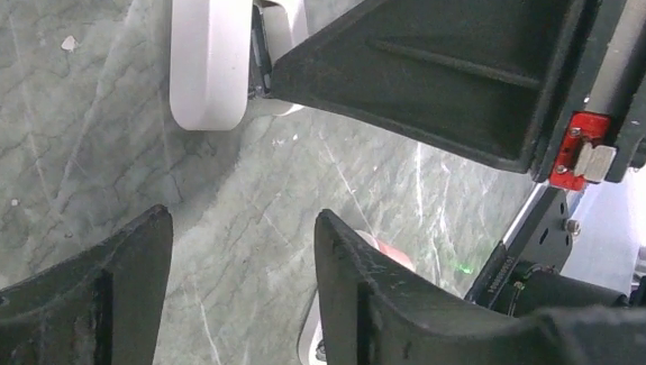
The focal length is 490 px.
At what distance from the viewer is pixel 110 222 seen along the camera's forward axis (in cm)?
14.9

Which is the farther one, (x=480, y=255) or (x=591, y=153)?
(x=480, y=255)

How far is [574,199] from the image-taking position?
0.449 m

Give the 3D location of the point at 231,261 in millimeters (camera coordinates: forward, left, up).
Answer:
(187, 36, -30)

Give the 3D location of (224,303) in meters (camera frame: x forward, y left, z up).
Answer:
(0.188, 0.039, -0.047)

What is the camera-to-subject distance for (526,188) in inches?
14.86

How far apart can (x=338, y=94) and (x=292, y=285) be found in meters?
0.097

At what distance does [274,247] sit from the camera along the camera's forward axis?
0.203 m

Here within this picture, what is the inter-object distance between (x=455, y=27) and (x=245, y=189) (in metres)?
0.096

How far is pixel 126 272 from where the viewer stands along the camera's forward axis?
0.304ft

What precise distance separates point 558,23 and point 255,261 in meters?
0.133

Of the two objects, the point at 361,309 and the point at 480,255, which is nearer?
the point at 361,309

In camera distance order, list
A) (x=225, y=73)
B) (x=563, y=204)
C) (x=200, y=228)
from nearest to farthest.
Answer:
(x=225, y=73)
(x=200, y=228)
(x=563, y=204)

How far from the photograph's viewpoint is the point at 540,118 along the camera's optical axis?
12.7 cm

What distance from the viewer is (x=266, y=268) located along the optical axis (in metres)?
0.202

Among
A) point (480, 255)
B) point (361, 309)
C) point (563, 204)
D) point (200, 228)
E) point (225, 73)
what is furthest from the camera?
point (563, 204)

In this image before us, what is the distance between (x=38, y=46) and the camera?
0.126m

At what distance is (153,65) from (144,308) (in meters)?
0.082

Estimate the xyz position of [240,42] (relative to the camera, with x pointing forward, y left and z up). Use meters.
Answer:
(0.144, 0.025, 0.043)

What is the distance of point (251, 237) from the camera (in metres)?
0.192

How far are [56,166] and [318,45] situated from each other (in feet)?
0.283

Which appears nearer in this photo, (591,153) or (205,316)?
(591,153)

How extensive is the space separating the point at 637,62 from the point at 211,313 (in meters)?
0.153
